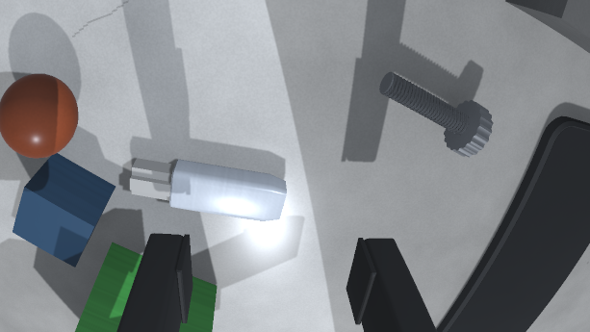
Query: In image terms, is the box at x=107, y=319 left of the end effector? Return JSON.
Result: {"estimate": true}
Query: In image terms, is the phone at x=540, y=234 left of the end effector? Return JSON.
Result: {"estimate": false}
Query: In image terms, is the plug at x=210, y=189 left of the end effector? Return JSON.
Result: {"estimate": true}
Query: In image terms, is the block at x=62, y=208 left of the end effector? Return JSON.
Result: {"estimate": true}
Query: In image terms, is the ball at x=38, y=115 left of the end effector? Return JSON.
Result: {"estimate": true}
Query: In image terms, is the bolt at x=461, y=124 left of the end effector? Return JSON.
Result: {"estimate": false}
